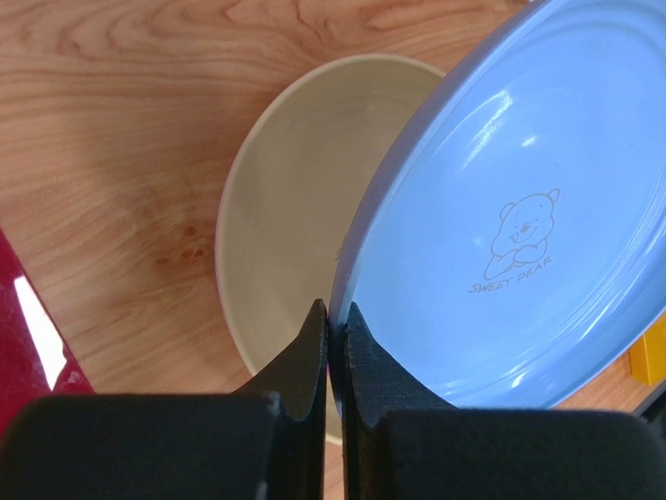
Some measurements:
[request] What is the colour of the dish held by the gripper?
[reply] The held dish is light blue.
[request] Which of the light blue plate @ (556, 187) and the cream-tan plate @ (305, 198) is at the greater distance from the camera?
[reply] That's the cream-tan plate.
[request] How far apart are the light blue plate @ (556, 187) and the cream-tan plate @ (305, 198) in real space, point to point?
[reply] About 12.3 centimeters, straight-line.
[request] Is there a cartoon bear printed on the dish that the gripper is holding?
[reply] Yes, a cartoon bear is printed on the held dish.
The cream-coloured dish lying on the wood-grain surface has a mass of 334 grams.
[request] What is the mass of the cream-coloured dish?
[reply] The cream-coloured dish has a mass of 334 grams.
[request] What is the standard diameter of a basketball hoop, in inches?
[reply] 18 inches
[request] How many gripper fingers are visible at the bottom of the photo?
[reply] Two fingers
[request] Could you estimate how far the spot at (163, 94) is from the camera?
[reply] About 21.2 centimeters.
